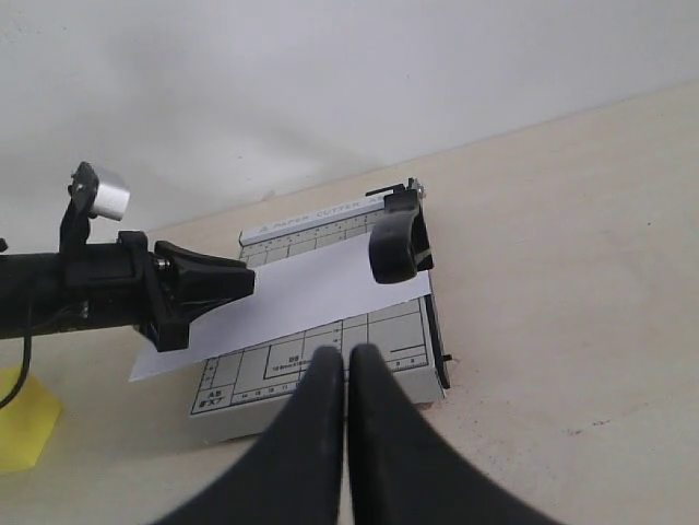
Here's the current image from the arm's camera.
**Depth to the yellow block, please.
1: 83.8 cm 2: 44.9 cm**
2

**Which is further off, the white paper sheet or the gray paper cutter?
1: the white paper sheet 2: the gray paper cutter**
1

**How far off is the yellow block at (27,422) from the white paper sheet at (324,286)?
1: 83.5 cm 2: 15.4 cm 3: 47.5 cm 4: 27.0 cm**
4

